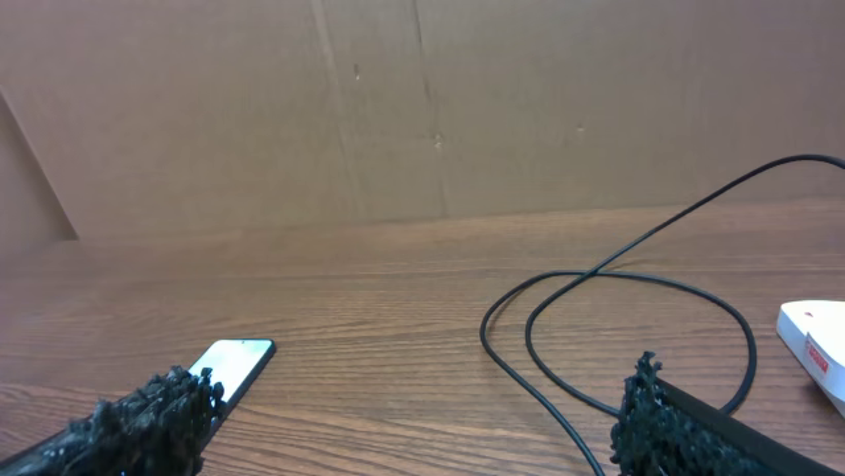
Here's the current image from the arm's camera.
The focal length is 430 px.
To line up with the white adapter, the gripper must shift right.
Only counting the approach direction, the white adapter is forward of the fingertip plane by 18.6cm.
